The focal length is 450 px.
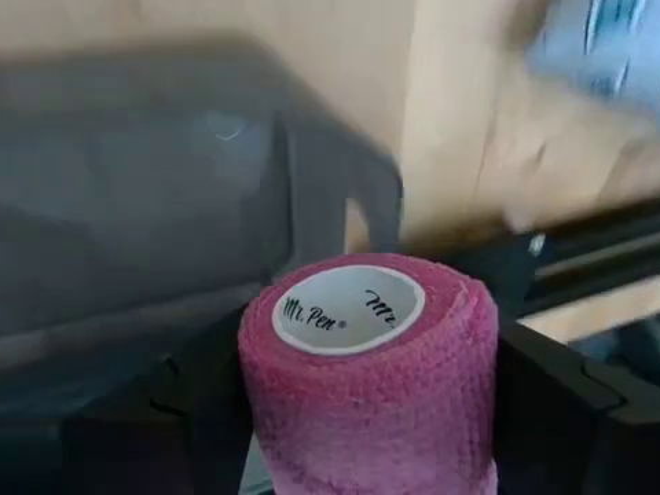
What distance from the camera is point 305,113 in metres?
0.172

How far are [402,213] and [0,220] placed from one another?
0.559ft

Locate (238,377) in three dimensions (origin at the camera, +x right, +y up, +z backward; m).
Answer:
(-0.016, -0.023, -0.079)

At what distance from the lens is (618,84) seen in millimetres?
176

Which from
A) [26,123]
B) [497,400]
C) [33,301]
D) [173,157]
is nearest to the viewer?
[497,400]

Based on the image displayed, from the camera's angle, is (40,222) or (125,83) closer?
(125,83)

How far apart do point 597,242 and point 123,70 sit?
269 millimetres

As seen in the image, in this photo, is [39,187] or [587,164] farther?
[587,164]

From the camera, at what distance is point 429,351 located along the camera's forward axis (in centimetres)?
7.0

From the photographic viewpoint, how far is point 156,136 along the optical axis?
158 millimetres

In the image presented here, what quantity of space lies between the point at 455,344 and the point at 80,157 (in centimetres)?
14.3

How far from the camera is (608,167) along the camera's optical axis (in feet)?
0.826

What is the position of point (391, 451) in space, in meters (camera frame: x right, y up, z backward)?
(0.010, -0.033, -0.073)

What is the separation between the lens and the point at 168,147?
16.2 cm

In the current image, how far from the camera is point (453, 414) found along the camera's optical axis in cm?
7.4

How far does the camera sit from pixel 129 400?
6.0 centimetres

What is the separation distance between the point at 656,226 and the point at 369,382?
299mm
